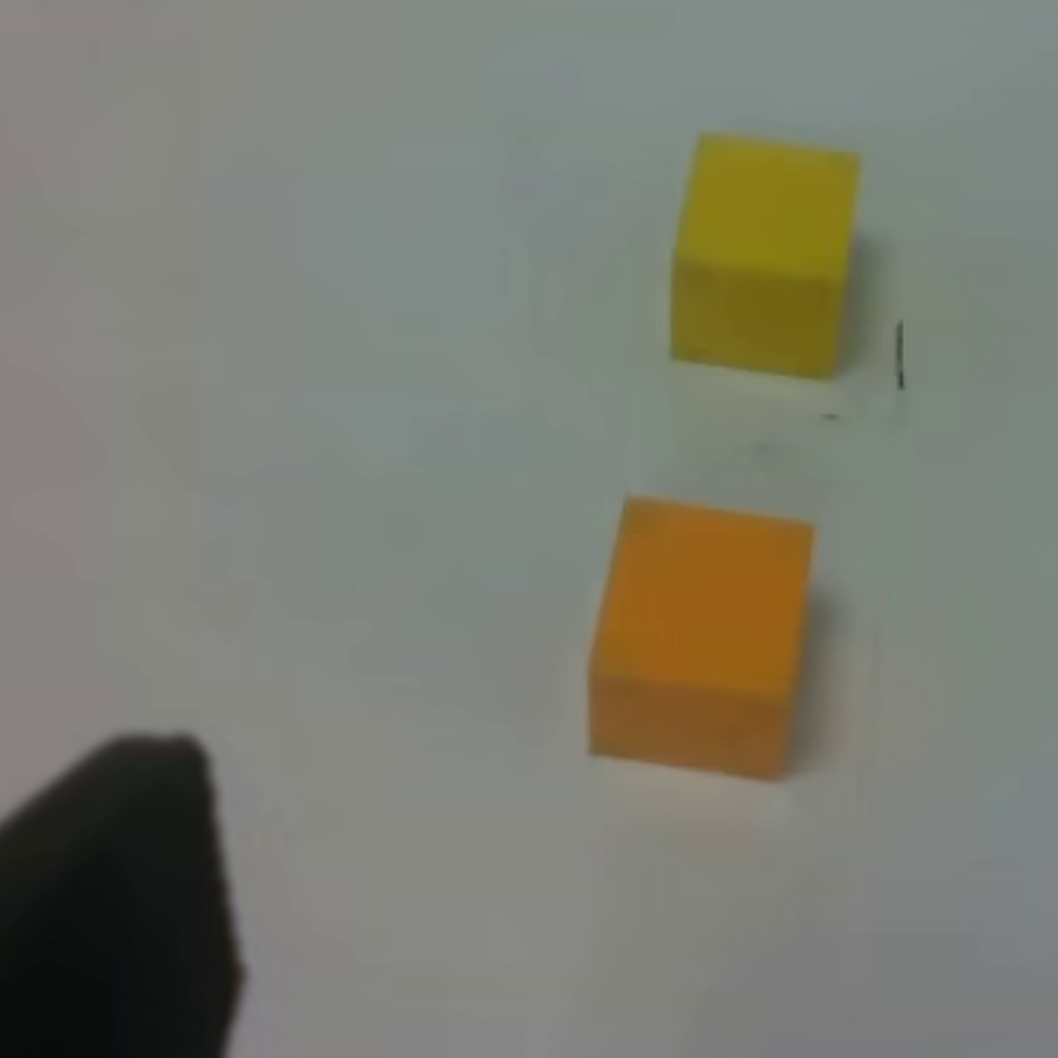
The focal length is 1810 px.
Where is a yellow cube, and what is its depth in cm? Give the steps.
Location: (767, 254)
Edge pixels: (749, 371), (778, 143)
Apparent size = √((778 − 749)² + (371 − 143)²) = 230 px
Actual size ≈ 5.7 cm
Depth = focal length × actual size / apparent size = 1810 × 5.7 / 230 = 44.9 cm
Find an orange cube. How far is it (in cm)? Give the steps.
Location: (701, 636)
Edge pixels: (680, 768), (718, 511)
Apparent size = √((718 − 680)² + (768 − 511)²) = 260 px
Actual size ≈ 5.5 cm
Depth = focal length × actual size / apparent size = 1810 × 5.5 / 260 = 38.3 cm
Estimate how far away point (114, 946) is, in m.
0.10
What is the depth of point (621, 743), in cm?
38.2
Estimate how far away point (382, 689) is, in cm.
39.5
